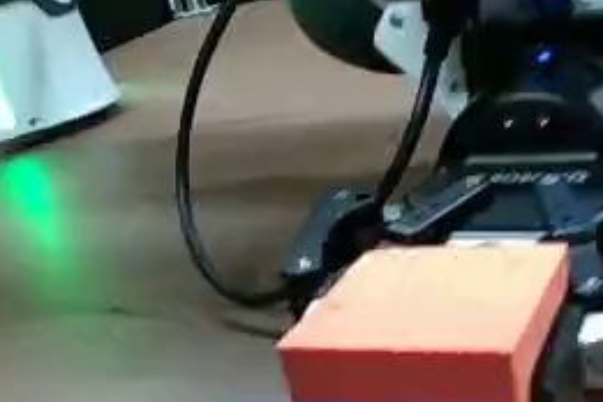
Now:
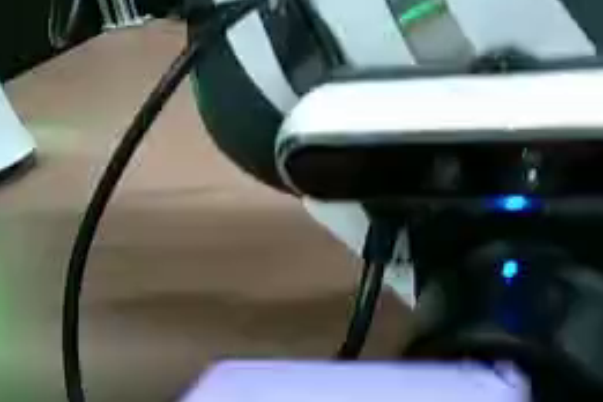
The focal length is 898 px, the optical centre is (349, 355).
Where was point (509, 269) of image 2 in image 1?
[544, 56]
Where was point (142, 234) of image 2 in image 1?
[223, 148]
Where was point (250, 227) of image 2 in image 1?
[321, 136]
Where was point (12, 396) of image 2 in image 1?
[120, 253]
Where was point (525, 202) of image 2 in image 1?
out of view
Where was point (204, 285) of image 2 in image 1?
[282, 175]
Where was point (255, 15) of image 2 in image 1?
out of view
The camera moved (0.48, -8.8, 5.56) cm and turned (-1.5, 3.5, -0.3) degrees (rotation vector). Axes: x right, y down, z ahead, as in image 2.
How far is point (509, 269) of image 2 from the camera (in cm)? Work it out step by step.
In image 1: (544, 56)
Lens distortion: small
With the camera's turn undone = (544, 56) rotated by (1.5, -3.5, 0.3) degrees = (490, 34)
Parallax in y = 34 - 269 = -235 px
Pixels from centre = 34 - 355 = -321 px
Depth = (focal length × move down - pixels from centre × move ahead) / parallax = (898 × (-8.8) - (-321) × 5.56) / (-235) = (-7902.4 - (-1784.76)) / (-235) = -6117.64 / (-235) = 26.0 cm
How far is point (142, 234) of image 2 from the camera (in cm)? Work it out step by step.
In image 1: (223, 148)
Lens distortion: small
With the camera's turn undone = (223, 148) rotated by (1.5, -3.5, 0.3) degrees = (167, 120)
Parallax in y = 120 - 234 = -114 px
Pixels from centre = 120 - 355 = -235 px
Depth = (focal length × move down - pixels from centre × move ahead) / parallax = (898 × (-8.8) - (-235) × 5.56) / (-114) = (-7902.4 - (-1306.6)) / (-114) = -6595.8 / (-114) = 57.9 cm
